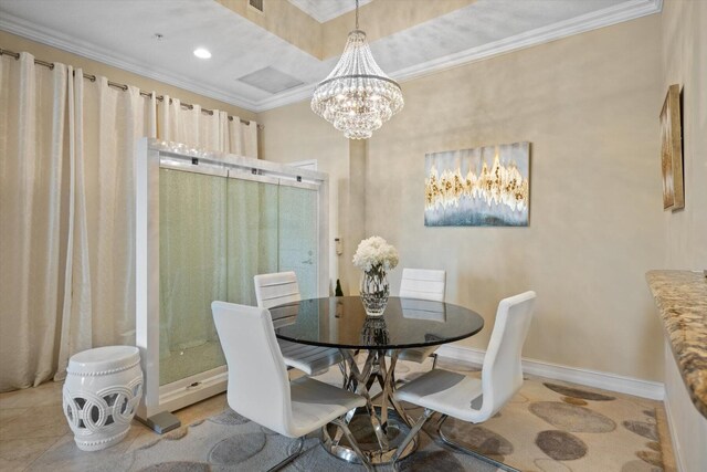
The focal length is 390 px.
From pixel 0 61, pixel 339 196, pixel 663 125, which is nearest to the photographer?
pixel 663 125

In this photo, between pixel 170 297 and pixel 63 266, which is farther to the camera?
pixel 63 266

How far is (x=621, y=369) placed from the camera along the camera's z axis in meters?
3.06

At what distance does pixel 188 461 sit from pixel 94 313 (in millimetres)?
2083

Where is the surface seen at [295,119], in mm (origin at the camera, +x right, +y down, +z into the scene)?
(-726, -1452, 4922)

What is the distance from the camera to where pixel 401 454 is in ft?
6.87

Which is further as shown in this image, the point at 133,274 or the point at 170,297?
the point at 133,274

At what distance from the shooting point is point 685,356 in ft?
1.78

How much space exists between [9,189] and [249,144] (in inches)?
98.7

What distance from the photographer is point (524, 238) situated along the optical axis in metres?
3.48

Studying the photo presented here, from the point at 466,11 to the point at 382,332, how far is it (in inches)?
101

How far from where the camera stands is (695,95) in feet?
5.79

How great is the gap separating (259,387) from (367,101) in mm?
1915

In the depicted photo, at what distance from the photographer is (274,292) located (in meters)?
3.04

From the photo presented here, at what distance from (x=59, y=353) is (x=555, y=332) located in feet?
13.8

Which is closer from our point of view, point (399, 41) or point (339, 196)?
point (399, 41)

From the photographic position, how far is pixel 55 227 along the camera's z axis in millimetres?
3271

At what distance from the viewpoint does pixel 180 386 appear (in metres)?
2.83

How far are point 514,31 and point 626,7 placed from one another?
31.2 inches

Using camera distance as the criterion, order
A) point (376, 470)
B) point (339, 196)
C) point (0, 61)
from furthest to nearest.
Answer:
1. point (339, 196)
2. point (0, 61)
3. point (376, 470)

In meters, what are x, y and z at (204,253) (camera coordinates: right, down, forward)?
(-1.17, 0.14, 3.09)

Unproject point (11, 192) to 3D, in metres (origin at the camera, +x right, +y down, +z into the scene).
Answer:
(-2.69, -0.34, 3.10)

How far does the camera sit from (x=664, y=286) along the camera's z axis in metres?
1.11
